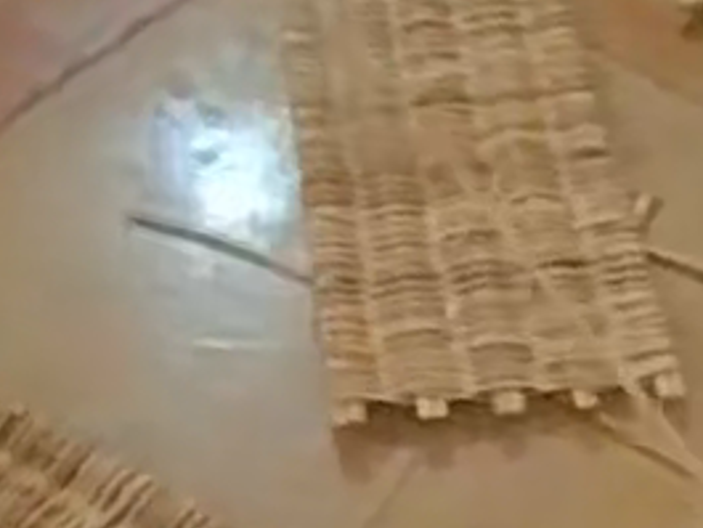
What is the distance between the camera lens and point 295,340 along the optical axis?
3.839ft

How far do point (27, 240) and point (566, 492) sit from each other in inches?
15.94

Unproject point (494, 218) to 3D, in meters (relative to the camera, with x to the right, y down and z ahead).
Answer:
(0.090, -0.028, 1.129)

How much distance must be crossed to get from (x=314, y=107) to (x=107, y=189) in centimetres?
15.2

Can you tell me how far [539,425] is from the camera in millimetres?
1012

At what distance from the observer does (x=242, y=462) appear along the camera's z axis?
116.9cm

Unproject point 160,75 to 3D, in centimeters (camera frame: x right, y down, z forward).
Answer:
(-13.7, -13.5, 127.4)

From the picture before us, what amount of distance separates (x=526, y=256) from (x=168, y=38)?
35.4 centimetres

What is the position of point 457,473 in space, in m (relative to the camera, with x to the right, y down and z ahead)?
(0.059, 0.117, 0.999)

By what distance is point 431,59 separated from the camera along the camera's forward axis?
1.239m

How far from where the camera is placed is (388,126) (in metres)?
1.195

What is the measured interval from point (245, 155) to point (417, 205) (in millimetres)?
139

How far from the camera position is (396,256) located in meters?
1.104

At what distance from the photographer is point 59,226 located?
117.8 centimetres

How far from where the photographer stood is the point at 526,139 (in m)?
1.191

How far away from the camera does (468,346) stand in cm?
105.0
